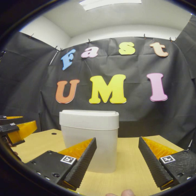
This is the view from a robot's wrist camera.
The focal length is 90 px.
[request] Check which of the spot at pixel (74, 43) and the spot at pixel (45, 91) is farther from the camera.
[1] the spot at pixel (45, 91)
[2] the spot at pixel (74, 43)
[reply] [2] the spot at pixel (74, 43)
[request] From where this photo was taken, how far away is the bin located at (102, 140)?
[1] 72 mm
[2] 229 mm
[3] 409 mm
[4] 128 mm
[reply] [2] 229 mm
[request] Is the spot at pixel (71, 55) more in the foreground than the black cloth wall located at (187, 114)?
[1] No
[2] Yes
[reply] [1] No
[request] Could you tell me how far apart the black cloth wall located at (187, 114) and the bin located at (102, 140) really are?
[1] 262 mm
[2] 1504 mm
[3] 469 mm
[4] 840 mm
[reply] [4] 840 mm
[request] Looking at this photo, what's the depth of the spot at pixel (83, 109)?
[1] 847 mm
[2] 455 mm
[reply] [1] 847 mm
